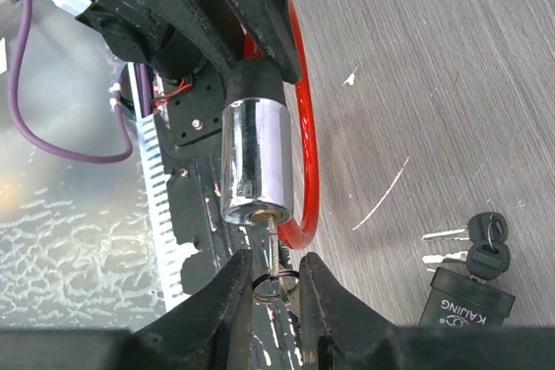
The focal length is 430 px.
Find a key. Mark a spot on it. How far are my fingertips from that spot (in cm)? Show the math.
Where the fingertips would meet: pixel (274, 259), depth: about 14.9 cm
Key: pixel (489, 256), depth: about 31.3 cm
Forward = object depth - fingertip depth = 31.3 - 14.9 = 16.4 cm
Right of the fingertips: about 15.6 cm
Down from the fingertips: about 1.8 cm
Straight-line distance = sqrt(forward^2 + right^2 + down^2) = sqrt(16.4^2 + 15.6^2 + 1.8^2) = 22.7 cm
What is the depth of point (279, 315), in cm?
38.5
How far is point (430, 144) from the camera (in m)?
0.365
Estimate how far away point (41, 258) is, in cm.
50.1
